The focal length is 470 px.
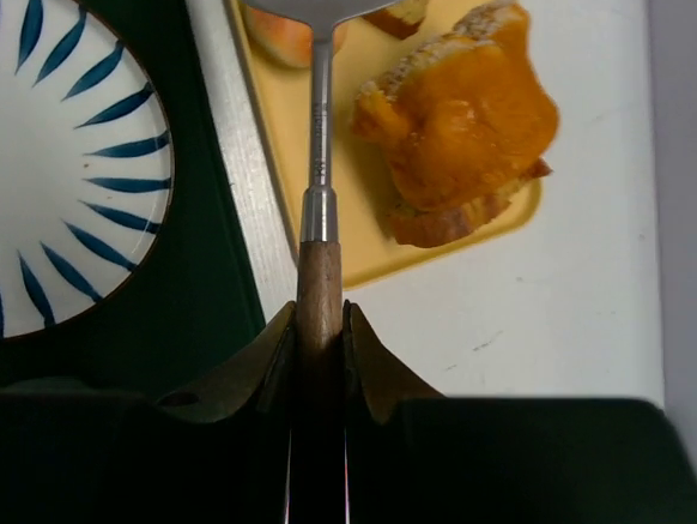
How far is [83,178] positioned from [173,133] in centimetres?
5.8

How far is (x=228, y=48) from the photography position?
30.3cm

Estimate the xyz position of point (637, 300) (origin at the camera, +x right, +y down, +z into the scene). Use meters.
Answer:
(0.300, 0.040, 0.486)

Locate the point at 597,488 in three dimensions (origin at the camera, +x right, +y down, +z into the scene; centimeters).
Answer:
(1.6, 1.5, 3.0)

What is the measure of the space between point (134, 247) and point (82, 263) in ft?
0.103

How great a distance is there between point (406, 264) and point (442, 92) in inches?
5.96

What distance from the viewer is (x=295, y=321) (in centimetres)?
12.0

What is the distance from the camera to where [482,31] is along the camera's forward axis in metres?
0.260

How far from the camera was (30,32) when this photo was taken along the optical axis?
250mm

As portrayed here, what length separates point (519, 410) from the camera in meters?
0.034

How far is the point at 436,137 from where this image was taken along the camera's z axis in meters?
0.261

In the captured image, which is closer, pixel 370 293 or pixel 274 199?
pixel 274 199

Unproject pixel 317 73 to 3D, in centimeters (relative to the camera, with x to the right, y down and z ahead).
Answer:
(-0.8, -5.1, 12.6)

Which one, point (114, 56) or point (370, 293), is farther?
point (370, 293)

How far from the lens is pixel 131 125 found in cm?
27.5

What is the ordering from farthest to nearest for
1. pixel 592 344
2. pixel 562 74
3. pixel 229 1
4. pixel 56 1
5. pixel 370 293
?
pixel 592 344
pixel 562 74
pixel 370 293
pixel 229 1
pixel 56 1

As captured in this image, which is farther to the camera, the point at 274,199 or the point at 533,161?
the point at 274,199

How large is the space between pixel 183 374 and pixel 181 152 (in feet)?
0.467

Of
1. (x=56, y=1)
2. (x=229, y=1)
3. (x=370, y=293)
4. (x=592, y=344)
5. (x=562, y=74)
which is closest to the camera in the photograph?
(x=56, y=1)

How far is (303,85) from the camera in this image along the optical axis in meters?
0.323

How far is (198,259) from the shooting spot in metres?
0.298

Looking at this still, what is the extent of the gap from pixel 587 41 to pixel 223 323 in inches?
15.34

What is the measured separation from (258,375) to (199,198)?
0.747ft
